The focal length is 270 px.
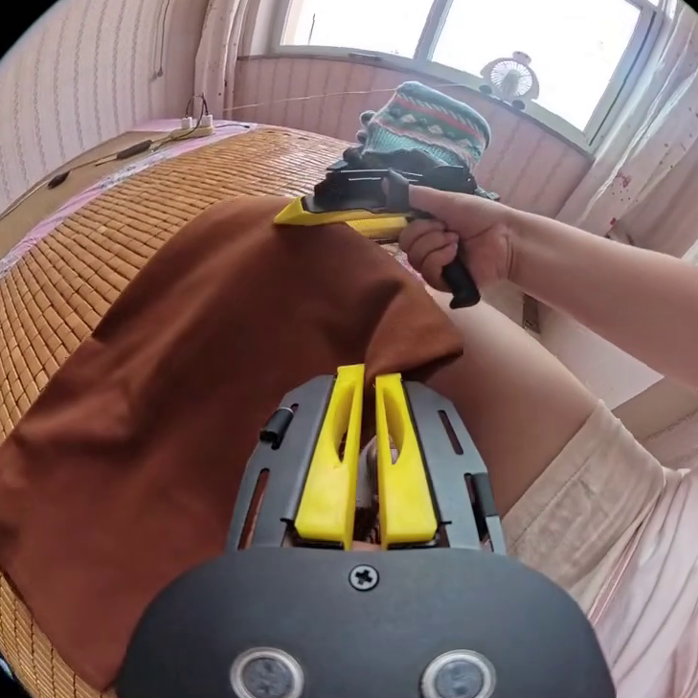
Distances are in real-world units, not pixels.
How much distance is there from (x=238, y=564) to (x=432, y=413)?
77mm

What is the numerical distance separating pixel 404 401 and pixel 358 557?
0.203ft

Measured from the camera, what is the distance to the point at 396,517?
6.0 centimetres

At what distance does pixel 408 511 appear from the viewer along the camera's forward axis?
0.06 meters

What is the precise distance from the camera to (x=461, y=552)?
4.5 cm

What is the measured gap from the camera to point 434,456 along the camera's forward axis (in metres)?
0.08

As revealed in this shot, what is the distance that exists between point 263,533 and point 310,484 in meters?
0.02

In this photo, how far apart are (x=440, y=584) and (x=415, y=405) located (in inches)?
2.49

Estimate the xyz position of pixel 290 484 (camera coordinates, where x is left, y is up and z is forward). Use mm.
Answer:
(17, -37, 69)

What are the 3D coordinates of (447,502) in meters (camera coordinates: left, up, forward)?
(-0.026, -0.041, 0.062)

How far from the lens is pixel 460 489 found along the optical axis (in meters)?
0.07

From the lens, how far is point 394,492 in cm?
6.7

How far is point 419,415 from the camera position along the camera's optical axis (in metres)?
0.09

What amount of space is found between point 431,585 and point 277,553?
0.109 ft

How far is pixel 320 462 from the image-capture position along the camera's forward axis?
76 millimetres

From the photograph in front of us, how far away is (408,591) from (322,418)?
61 mm

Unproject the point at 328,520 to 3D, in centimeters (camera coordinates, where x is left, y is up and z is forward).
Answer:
(0.6, -4.3, 6.0)

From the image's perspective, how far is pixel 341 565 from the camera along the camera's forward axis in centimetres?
4.5
